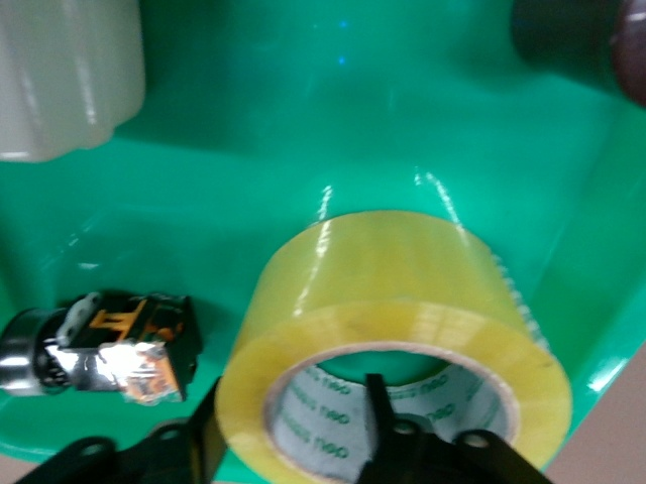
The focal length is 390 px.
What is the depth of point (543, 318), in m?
0.15
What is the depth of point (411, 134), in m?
0.12
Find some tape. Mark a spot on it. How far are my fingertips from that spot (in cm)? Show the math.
Where the fingertips would meet: at (301, 394), depth ≈ 16.4 cm
Tape: at (389, 282), depth ≈ 10.2 cm
Forward = object depth - fingertip depth = 10.2 - 16.4 = -6.2 cm
Right of the fingertips ≈ 2.7 cm
Down from the fingertips ≈ -5.3 cm
Total distance = sqrt(forward^2 + right^2 + down^2) = sqrt((-6.2)^2 + 2.7^2 + (-5.3)^2) = 8.6 cm
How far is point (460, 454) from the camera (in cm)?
10.3
